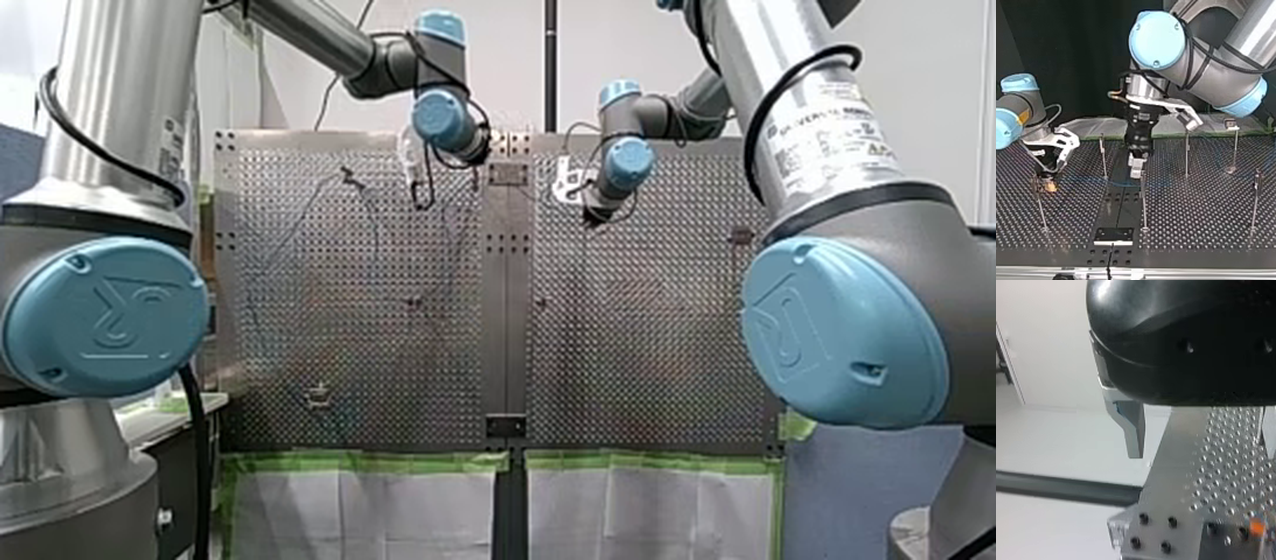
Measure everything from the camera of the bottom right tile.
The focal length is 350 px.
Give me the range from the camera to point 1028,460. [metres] 1.62 m
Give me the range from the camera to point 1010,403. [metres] 2.03 m
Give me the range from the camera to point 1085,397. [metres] 1.81 m
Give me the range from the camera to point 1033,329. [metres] 1.67 m
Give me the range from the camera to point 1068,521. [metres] 1.34 m
